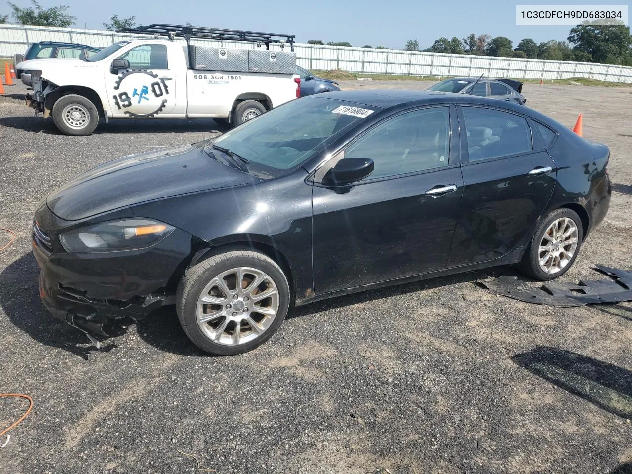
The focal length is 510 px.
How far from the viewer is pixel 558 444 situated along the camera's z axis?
2.69 m

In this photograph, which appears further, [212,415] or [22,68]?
[22,68]

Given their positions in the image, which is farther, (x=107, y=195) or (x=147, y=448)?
(x=107, y=195)

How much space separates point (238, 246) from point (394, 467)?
1.57 m

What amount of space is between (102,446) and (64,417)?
337 millimetres

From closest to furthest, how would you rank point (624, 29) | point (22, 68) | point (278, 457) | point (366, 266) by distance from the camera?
point (278, 457), point (366, 266), point (22, 68), point (624, 29)

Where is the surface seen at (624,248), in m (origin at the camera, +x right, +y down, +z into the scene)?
(3.35, 0.13, 5.52)

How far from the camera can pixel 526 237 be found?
4.33 meters

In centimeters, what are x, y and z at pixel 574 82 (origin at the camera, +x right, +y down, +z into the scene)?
(2327, -1389, 4584)

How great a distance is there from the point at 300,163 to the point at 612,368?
8.18ft

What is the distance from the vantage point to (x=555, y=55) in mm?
75562

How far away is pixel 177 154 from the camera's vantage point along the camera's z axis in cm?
412

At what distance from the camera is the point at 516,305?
4211 millimetres

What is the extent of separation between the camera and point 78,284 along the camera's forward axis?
9.95 ft

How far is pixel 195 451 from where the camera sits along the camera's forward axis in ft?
8.25

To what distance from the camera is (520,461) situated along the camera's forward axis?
8.39ft

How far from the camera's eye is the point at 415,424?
2770 mm

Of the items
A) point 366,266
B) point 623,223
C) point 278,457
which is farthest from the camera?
point 623,223

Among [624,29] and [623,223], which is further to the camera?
[624,29]

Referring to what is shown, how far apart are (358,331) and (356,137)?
1395 mm

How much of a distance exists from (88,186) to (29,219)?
2557 millimetres

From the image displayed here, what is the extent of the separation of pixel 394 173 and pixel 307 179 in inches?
27.0

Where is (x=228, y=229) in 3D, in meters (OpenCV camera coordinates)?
(-0.54, -0.04, 3.13)
